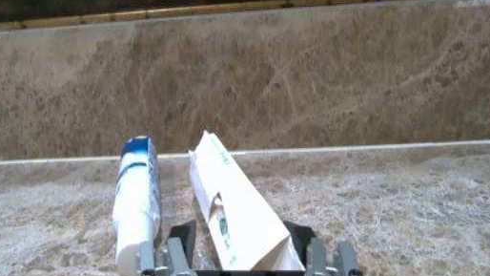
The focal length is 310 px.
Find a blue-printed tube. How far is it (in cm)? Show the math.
Location: (136, 203)
Edge pixels: (113, 205), (160, 205)
Span in the image = 160 − 113 = 47 px
True span ≈ 3.7 cm
Distance from the camera = focal length × true span / span in the image = 310 × 3.7 / 47 = 24.4 cm
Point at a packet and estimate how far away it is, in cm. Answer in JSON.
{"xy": [235, 209], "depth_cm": 21.4}
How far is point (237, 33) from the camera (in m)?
0.340
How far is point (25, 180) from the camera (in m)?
0.362
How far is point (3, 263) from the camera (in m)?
0.255
